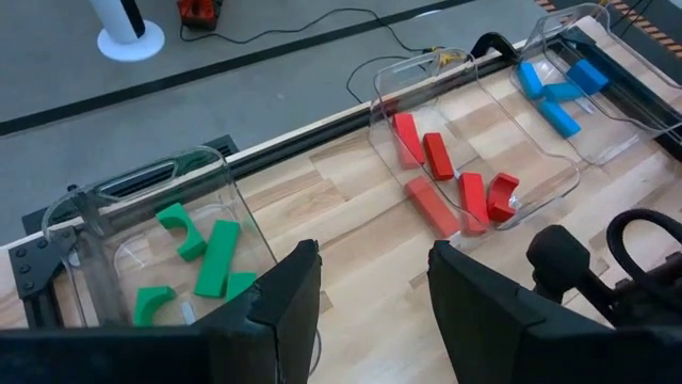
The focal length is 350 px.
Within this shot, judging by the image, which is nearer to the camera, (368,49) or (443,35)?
(368,49)

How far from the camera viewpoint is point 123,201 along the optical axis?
0.41 metres

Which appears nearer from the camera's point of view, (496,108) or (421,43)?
(496,108)

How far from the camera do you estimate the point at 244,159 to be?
1.508 feet

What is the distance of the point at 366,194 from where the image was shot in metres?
0.48

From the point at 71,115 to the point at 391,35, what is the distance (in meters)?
1.63

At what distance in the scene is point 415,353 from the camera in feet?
1.29

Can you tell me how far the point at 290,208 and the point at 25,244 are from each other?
0.29 metres

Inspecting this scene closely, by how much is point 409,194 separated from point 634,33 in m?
2.62

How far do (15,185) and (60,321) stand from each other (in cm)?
133.2

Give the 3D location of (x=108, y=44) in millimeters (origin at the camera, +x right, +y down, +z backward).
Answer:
(-1143, -731, -1654)

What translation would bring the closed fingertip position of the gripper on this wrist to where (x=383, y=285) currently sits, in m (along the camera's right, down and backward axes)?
(0.038, 0.092, -0.317)

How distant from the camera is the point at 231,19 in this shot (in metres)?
1.86

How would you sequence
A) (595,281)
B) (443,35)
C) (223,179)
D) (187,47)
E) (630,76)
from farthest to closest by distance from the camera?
1. (443,35)
2. (187,47)
3. (630,76)
4. (223,179)
5. (595,281)

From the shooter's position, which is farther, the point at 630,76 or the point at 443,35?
the point at 443,35

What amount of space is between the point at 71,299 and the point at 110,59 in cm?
168.2

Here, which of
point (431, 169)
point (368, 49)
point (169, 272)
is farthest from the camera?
point (368, 49)

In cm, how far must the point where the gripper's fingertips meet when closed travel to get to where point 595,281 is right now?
26.3

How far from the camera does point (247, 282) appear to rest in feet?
1.25

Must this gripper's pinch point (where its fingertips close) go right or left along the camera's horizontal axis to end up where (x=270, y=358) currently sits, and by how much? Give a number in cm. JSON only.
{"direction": "left", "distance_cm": 2.2}

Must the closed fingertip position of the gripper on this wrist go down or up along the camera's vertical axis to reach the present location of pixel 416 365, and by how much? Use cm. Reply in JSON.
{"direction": "down", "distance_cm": 17.3}

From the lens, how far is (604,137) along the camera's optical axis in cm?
59.5

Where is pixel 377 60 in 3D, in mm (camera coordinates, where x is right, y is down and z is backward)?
(182, -728, -1858)

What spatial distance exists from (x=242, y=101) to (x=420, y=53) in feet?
3.34

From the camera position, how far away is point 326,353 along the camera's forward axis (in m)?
0.38

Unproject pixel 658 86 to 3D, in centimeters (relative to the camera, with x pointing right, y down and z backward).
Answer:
(60.8, -21.0, -66.2)

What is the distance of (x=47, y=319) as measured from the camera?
0.35 m
